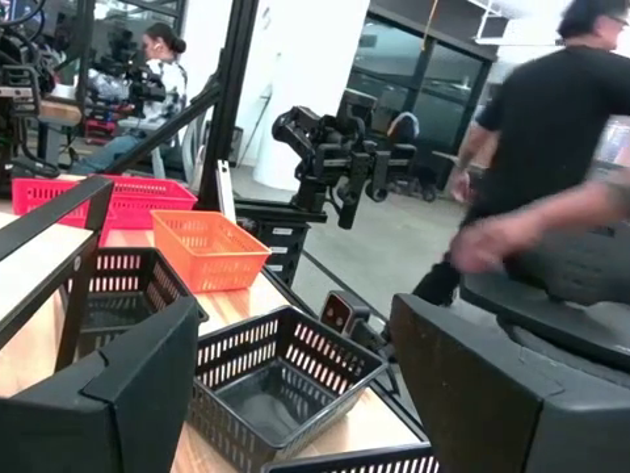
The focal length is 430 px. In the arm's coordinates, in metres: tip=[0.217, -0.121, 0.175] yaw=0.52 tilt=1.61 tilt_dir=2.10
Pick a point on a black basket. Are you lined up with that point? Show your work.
Black basket: at (284, 381)
Spot straight below the gripper: (257, 438)
Error right in the image ≈ 0.063 m
Error up in the image ≈ 0.250 m
Image right, in the arm's axes = (cos(yaw), sin(yaw)) = (cos(0.52), sin(0.52)) = (0.868, 0.497)
Image up, in the arm's axes = (-sin(yaw), cos(yaw)) = (-0.497, 0.868)
Move = error right × image right + error up × image up = 0.063 × (0.868, 0.497) + 0.250 × (-0.497, 0.868) = (-0.070, 0.248) m
Goal = tip + move = (0.217, -0.121) + (-0.070, 0.248) = (0.147, 0.127) m
Distance to move = √((-0.070)² + 0.248²) = 0.258 m
Lined up (within 0.02 m)? 0.258 ≥ 0.02, so no
